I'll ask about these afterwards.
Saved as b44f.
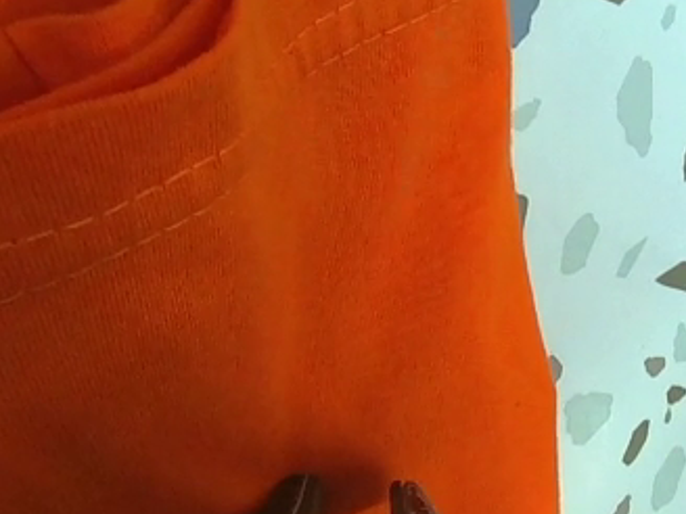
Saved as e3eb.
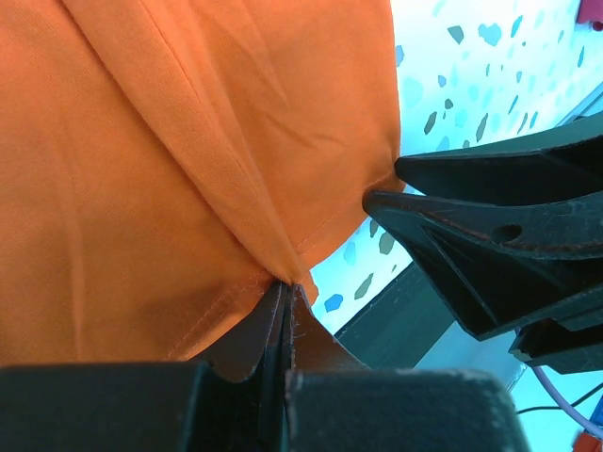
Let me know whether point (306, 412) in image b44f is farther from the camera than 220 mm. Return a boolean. false
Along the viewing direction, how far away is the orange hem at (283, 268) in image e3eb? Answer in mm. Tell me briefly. Its depth is about 145 mm.
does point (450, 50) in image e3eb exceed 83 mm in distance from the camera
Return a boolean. true
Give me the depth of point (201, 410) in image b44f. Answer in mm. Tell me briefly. The camera is 108 mm from point (201, 410) in image b44f.
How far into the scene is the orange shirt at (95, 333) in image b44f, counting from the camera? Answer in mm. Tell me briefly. The depth is 96 mm.
